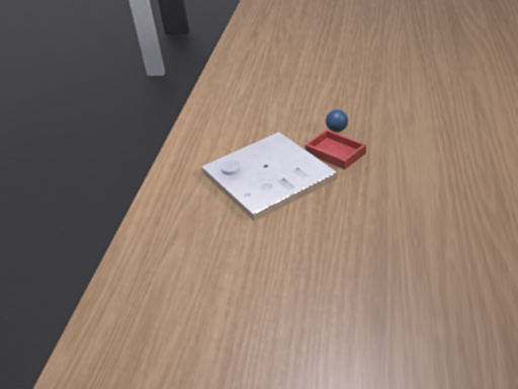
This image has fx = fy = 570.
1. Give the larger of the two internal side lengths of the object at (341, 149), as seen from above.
8 centimeters
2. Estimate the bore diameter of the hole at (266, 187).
2 centimeters
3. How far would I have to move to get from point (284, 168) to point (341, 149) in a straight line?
11 centimeters
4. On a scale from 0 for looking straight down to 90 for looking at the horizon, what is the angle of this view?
52°
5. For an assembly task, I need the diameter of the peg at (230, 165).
3 centimeters
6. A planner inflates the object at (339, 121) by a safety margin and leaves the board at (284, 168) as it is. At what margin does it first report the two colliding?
7 centimeters
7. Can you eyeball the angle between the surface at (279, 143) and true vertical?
90°
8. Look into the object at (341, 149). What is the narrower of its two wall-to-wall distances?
5 centimeters
